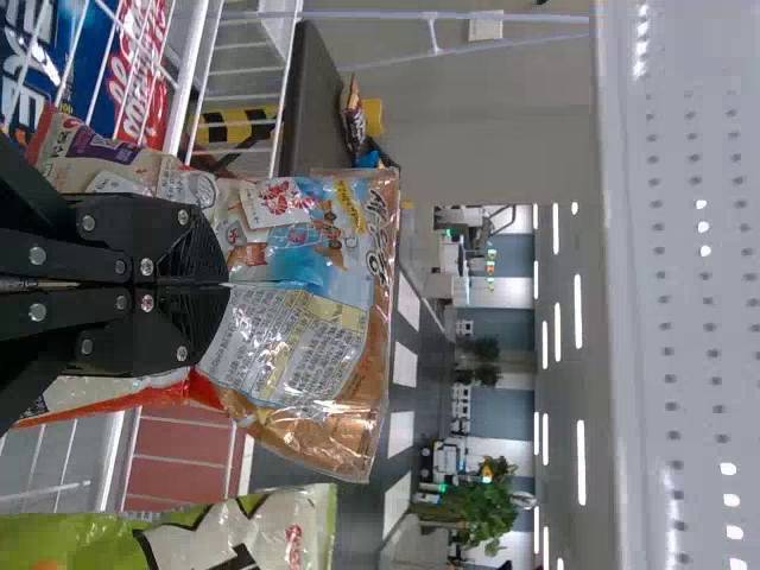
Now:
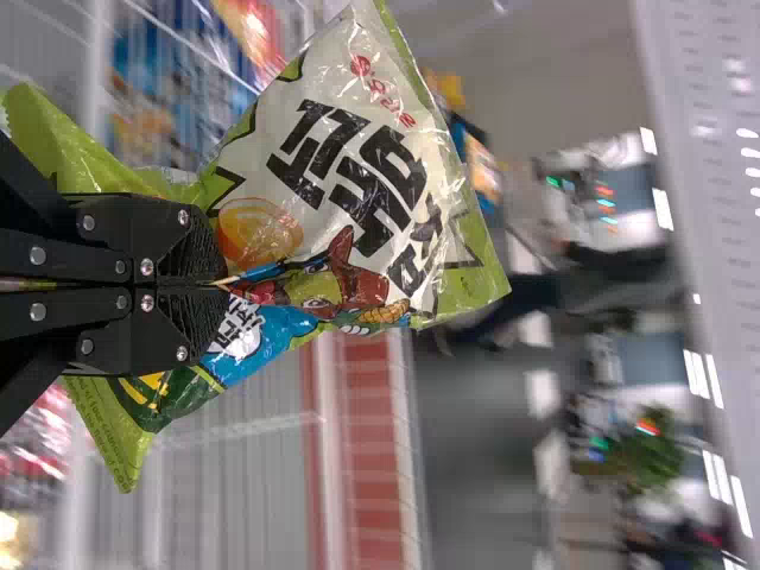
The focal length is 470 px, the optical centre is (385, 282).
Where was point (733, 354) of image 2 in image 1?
[652, 492]
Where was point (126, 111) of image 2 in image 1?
out of view
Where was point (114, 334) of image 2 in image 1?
on the gripper
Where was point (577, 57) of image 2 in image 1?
[496, 118]
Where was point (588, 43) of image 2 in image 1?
[508, 108]
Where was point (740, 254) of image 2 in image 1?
[676, 367]
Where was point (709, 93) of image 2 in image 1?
[665, 168]
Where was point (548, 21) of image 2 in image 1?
[476, 76]
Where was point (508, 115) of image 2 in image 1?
[422, 156]
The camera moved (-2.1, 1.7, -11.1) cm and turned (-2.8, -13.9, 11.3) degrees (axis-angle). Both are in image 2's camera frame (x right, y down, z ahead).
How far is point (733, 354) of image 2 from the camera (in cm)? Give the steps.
In image 1: (652, 492)
Lens distortion: small
With the camera's turn undone = (652, 492) rotated by (2.8, 13.9, -11.3) degrees = (867, 427)
Parallax in x = 867 - 733 = 134 px
Pixels from centre = 867 - 385 = 482 px
Depth = (focal length * move right - pixels from centre * move ahead) / parallax = (470 * (-2.1) - 482 * (-11.1)) / 134 = (-987 - (-5350.2)) / 134 = 4363.2 / 134 = 32.6 cm
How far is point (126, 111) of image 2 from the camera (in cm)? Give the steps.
In image 1: out of view, so can't triangulate
Depth by eye: about 48.6 cm
